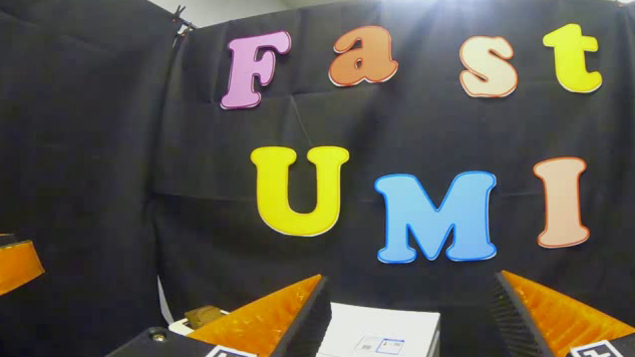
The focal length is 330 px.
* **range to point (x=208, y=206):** 1087 millimetres.
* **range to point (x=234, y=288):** 1019 millimetres.
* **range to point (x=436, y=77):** 871 millimetres.
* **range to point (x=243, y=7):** 2386 millimetres.
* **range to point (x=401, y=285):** 821 millimetres.
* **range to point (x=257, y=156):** 1034 millimetres.
